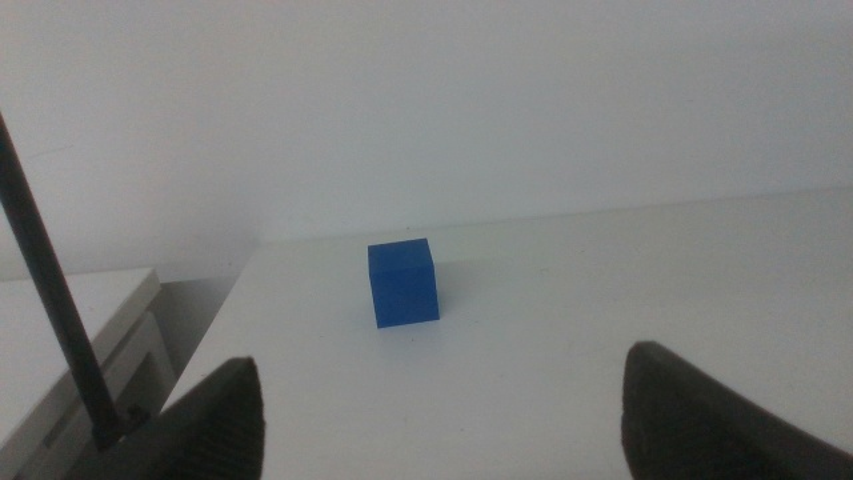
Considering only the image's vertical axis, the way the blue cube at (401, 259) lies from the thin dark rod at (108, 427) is up.
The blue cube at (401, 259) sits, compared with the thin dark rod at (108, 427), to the right in the photo.
